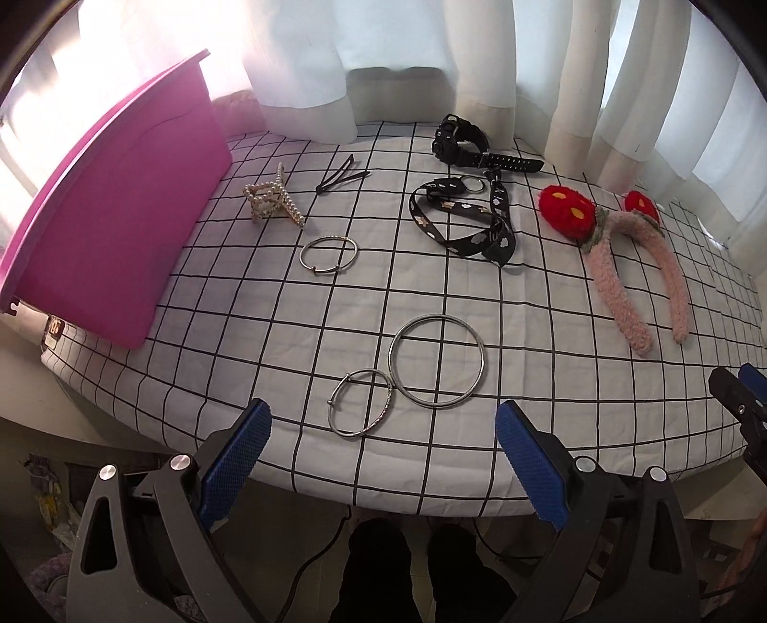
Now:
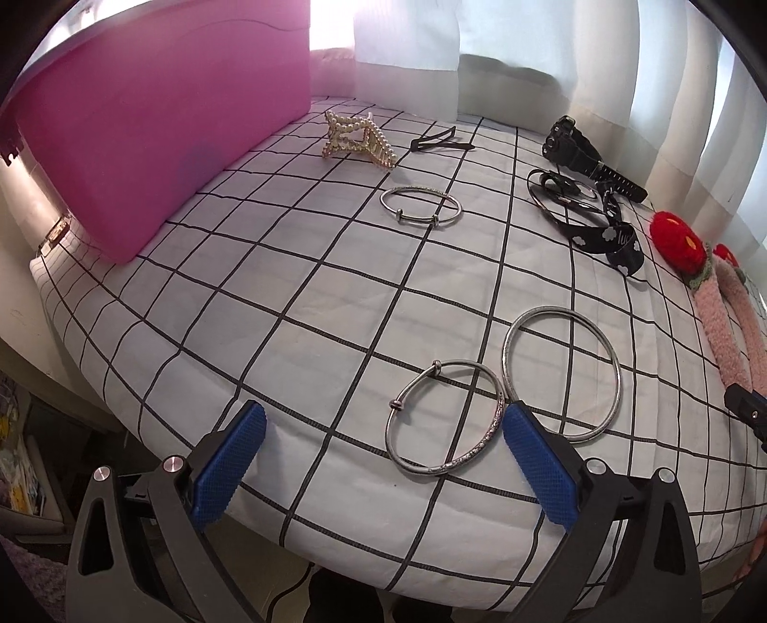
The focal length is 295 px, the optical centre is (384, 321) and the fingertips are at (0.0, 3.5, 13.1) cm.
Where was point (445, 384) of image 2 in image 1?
[356, 384]
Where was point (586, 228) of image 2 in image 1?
[454, 240]
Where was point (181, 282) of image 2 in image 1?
[189, 354]
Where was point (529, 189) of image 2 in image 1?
[413, 209]
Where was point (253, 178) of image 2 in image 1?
[207, 253]
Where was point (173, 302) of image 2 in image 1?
[189, 369]
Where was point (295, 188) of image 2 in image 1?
[240, 259]
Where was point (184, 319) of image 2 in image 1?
[201, 379]
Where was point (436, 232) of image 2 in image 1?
[341, 276]
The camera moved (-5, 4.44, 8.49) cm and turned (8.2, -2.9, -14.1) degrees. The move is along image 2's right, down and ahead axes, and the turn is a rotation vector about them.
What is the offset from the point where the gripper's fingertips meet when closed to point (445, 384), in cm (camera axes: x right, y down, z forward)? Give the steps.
Match in image 1: (356, 384)
Lens distortion: small
Corrected for the turn = (356, 384) rotated by (-8.2, 2.9, 14.1) degrees = (350, 422)
Shift in x = 350 - 445 = -95 px
Pixels from centre = 350 - 384 = -34 px
Depth = (focal length × move right - pixels from centre × move ahead) / shift = (295 × (-5) - (-34) × 8.49) / (-95) = (-1475 - (-288.66)) / (-95) = -1186.34 / (-95) = 12.5 cm
Right of the camera ≈ 2.7 cm
Down from the camera ≈ 2.8 cm
From the fingertips = (right, down, depth) - fingertips = (2.7, 2.8, 12.5) - (0.0, 3.5, 13.1) = (2.7, -0.7, -0.6) cm
Would closing now pinch that exact spot? maybe
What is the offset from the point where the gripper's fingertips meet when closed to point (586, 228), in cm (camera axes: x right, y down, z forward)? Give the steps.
Match in image 1: (454, 240)
Lens distortion: too large to triangulate
Estimated depth ≈ 15.2 cm
Right of the camera ≈ 13.2 cm
Down from the camera ≈ -6.0 cm
From the fingertips = (right, down, depth) - fingertips = (13.2, -6.0, 15.2) - (0.0, 3.5, 13.1) = (13.2, -9.5, 2.1) cm
Would closing now pinch that exact spot? no
